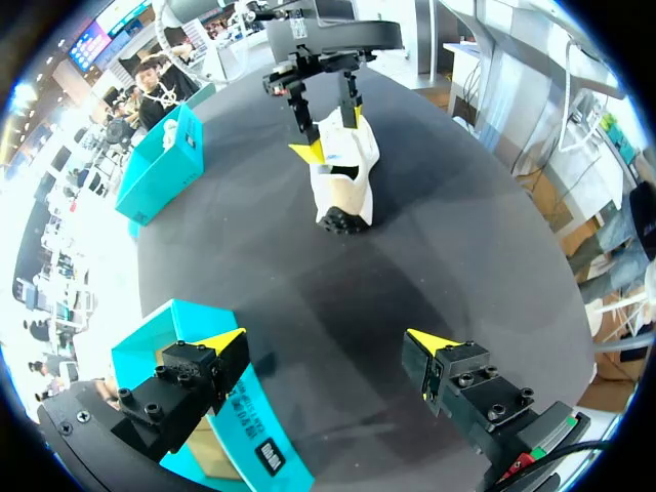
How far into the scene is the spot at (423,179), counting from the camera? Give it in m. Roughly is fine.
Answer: about 0.37 m
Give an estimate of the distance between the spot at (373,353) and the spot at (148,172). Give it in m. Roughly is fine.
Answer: about 0.66 m
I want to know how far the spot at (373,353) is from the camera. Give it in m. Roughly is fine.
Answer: about 0.29 m
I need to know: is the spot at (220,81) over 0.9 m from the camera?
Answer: yes
